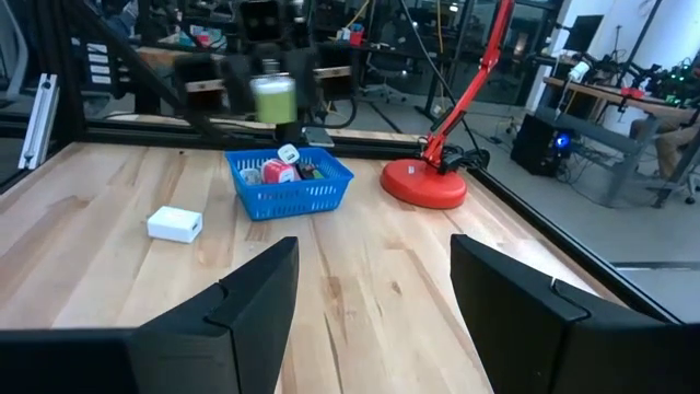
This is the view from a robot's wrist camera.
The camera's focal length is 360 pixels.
2 centimeters of clearance, enough for the white block at (173, 224)?

nope

From where this photo was taken, how far away is the white block at (173, 224)? Use cm.

38.9

